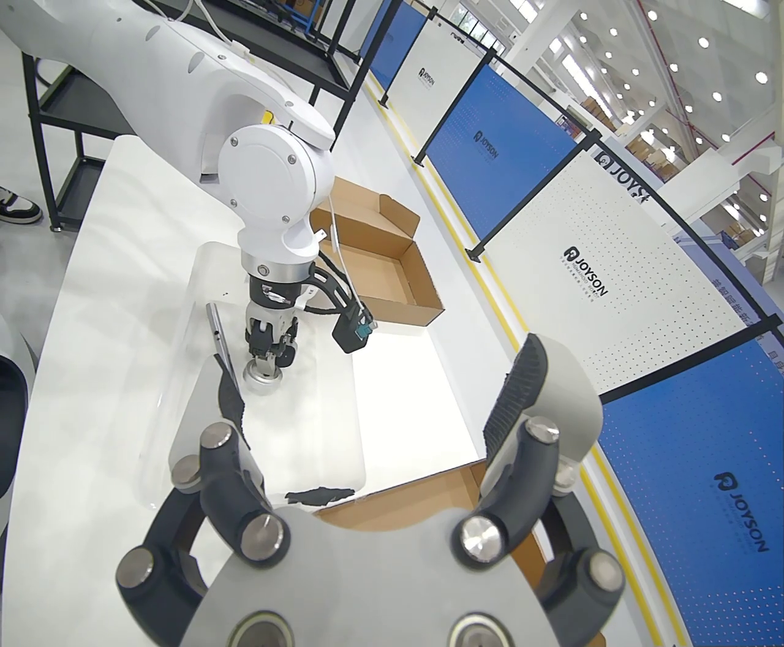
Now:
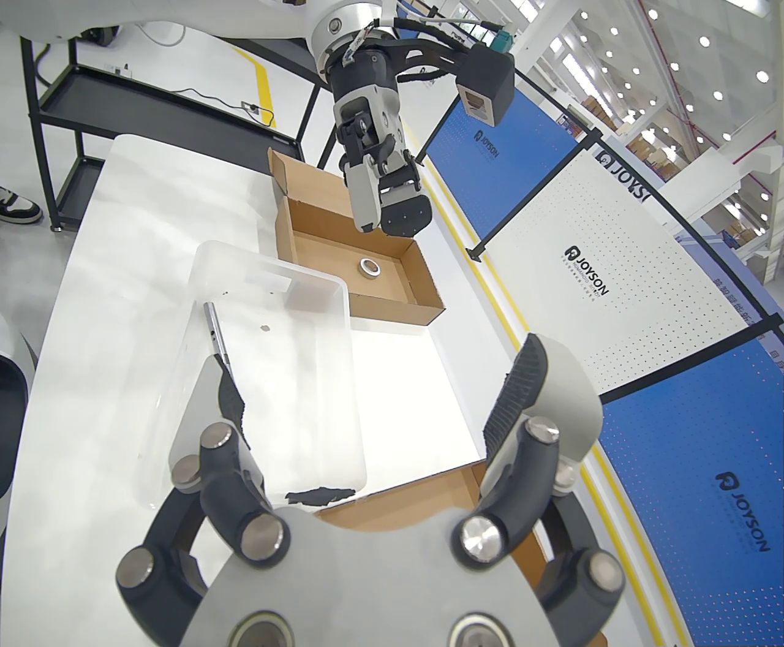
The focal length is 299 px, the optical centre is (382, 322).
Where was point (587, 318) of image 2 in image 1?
[586, 319]
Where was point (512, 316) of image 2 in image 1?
[511, 317]
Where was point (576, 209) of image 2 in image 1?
[575, 210]
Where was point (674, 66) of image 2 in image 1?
[673, 67]
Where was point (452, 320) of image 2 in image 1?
[451, 320]
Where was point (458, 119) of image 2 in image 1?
[457, 119]
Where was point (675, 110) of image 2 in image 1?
[675, 111]
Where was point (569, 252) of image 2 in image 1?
[568, 252]
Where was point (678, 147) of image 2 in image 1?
[677, 148]
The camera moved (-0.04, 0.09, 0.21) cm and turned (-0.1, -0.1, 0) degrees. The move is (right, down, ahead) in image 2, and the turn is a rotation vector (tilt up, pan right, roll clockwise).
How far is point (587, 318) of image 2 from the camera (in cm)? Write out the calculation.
Match in image 1: (586, 319)
Lens distortion: small
With the camera's turn undone = (586, 319) rotated by (0.1, 0.1, 0) degrees = (587, 318)
Parallax in x = 587 − 587 = 0 px, too small to triangulate
Depth ≈ 173.1 cm
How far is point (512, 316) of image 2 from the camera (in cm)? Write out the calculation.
Match in image 1: (511, 317)
Lens distortion: small
With the camera's turn undone = (511, 317) rotated by (0.1, 0.1, 0) degrees = (512, 316)
Parallax in x = 512 − 512 = 0 px, too small to triangulate
Depth ≈ 213.6 cm
